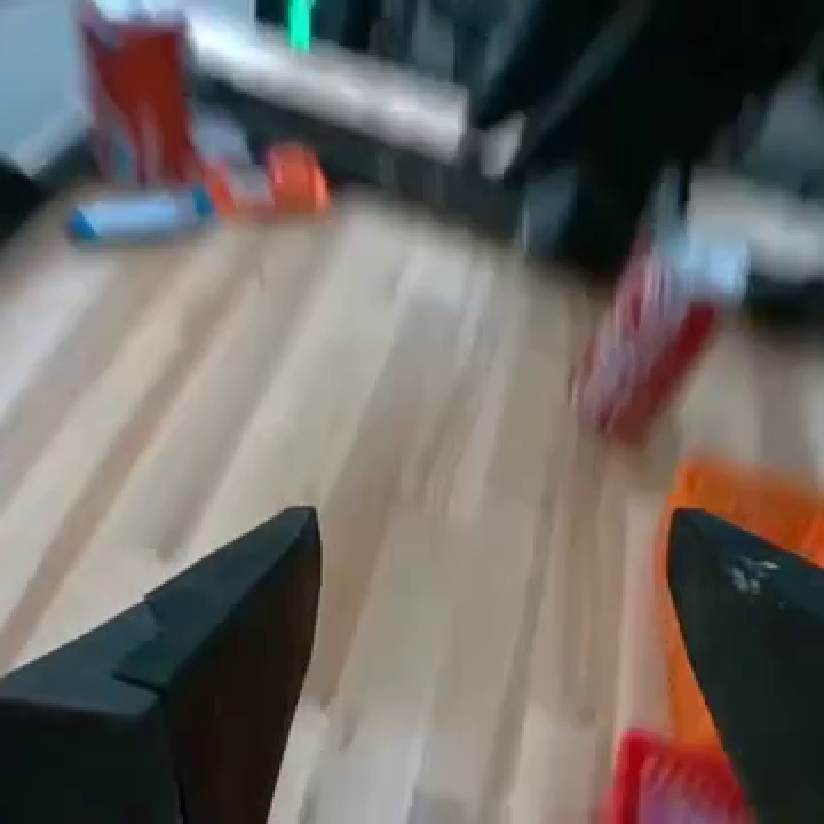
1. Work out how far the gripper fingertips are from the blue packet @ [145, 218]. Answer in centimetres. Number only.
45.0
